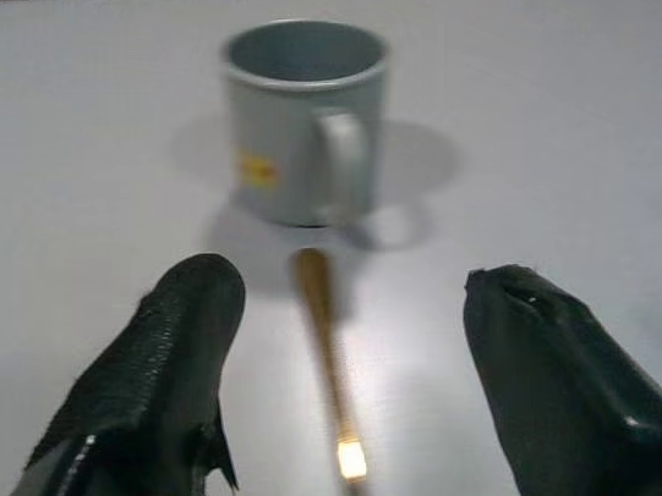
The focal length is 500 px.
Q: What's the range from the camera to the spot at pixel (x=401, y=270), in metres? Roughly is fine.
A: 0.24 metres
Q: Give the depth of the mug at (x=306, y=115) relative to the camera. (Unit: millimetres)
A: 204 millimetres
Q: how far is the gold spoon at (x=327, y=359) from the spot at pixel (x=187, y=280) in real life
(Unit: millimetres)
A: 125 millimetres
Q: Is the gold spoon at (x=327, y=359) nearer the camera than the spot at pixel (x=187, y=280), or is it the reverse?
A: The spot at pixel (x=187, y=280)
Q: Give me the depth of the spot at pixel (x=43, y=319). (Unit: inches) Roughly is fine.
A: 8 inches
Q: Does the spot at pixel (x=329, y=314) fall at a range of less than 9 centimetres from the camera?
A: No
